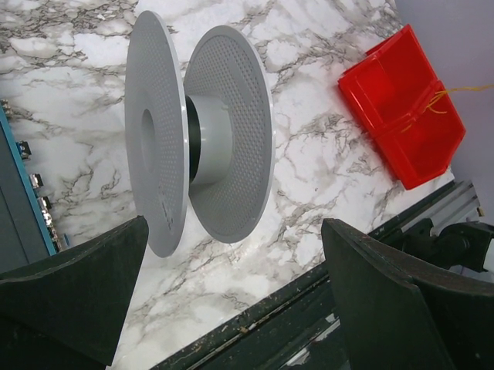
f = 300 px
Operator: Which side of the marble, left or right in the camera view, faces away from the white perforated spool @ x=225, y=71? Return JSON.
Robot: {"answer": "left"}
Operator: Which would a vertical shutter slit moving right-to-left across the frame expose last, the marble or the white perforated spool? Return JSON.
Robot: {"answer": "the marble"}
